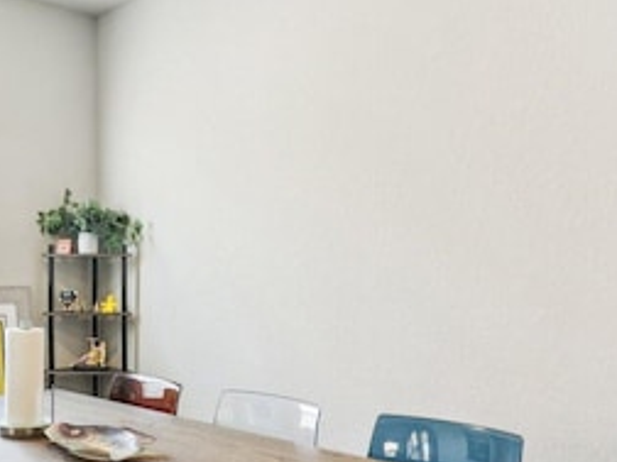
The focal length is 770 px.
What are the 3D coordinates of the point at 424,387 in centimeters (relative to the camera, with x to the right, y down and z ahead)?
(41, 58, 290)

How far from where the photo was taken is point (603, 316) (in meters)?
2.53

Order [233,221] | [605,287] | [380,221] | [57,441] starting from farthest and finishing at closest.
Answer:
[233,221], [380,221], [605,287], [57,441]

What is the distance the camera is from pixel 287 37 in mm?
3450

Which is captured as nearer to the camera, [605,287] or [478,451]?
[478,451]

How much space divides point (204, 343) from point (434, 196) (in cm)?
141

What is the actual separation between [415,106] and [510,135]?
0.40m

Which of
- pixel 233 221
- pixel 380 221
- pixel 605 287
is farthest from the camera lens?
pixel 233 221

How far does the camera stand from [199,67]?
3838 mm

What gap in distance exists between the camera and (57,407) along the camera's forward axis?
2492mm

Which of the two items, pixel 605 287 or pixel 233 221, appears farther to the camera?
pixel 233 221

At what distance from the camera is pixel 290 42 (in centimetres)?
344

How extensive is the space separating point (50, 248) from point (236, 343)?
127 centimetres

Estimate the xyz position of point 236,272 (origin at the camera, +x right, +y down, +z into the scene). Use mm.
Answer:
(-351, 199, 3602)

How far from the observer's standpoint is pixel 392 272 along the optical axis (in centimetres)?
302

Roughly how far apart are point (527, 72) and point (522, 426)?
1168 millimetres

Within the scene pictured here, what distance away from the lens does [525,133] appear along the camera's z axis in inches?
107

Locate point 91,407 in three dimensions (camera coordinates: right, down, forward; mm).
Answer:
(-747, 608, 2533)

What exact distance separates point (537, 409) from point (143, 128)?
2480mm

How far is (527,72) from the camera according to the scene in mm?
2726

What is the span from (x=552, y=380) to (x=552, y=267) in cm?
36

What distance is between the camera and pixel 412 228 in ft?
9.74

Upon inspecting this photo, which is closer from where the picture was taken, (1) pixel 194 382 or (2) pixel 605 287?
(2) pixel 605 287
